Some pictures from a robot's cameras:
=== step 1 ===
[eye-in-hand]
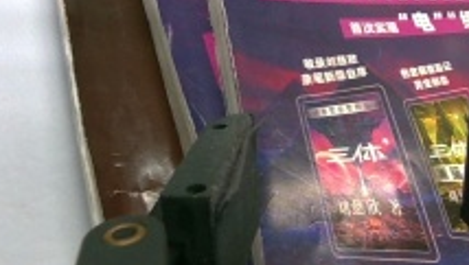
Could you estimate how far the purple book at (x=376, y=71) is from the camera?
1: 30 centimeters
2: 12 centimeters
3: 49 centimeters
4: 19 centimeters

4

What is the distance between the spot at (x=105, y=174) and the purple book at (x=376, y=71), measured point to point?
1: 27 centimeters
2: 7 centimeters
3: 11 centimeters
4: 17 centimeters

3

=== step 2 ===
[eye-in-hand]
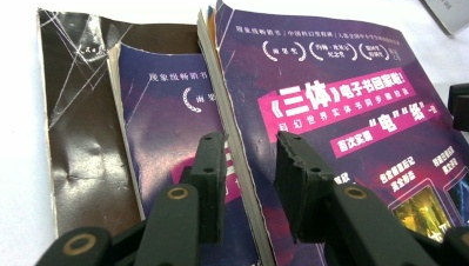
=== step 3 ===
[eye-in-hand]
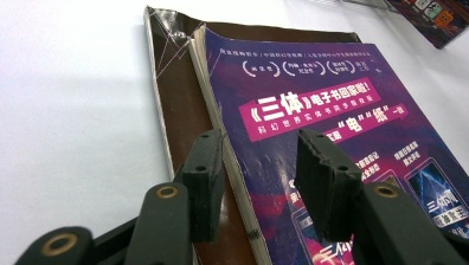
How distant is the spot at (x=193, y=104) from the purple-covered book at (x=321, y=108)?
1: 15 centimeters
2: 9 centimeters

2

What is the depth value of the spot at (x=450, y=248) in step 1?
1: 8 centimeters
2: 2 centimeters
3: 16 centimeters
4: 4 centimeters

3

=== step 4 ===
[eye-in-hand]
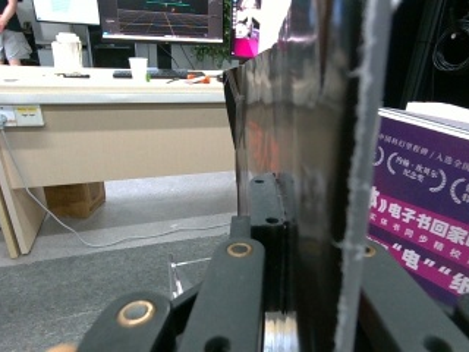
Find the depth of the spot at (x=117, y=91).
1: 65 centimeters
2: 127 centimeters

2

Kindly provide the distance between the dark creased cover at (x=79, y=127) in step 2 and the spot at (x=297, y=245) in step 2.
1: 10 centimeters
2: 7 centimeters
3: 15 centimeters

1

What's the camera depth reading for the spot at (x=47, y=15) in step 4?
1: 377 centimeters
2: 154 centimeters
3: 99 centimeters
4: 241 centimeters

1

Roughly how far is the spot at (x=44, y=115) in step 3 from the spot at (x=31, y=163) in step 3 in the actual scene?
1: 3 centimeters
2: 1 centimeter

1

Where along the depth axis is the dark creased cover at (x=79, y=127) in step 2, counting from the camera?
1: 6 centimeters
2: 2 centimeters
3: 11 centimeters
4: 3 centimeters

3

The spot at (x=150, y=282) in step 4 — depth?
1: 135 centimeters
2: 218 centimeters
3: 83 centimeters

1

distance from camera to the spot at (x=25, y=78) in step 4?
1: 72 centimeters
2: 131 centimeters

2

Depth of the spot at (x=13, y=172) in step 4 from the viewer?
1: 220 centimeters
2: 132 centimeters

2

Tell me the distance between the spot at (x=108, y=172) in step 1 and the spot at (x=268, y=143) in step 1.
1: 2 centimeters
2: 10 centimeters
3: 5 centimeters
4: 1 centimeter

3

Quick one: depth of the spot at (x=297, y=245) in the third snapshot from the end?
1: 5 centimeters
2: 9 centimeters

2

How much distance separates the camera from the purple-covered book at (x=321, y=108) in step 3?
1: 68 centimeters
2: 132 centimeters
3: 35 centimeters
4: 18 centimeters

4

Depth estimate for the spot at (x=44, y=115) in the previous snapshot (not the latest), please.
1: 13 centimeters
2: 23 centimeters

1

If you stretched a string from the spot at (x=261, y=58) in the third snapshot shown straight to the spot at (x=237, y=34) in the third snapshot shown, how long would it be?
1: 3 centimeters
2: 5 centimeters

1

